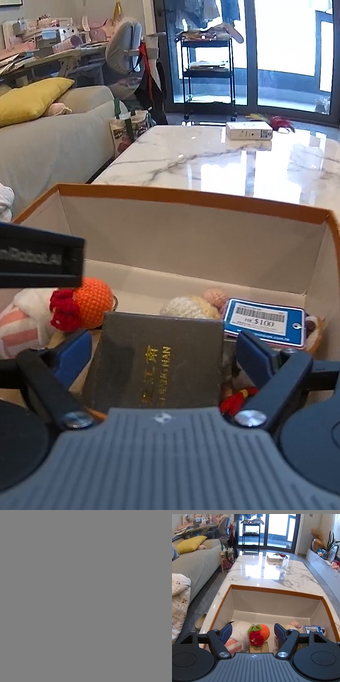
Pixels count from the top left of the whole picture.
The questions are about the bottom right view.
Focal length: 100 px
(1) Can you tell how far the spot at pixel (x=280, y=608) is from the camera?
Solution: 318 mm
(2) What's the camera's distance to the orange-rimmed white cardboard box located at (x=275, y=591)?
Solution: 277 mm
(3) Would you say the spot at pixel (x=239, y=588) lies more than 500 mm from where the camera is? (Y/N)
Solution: N
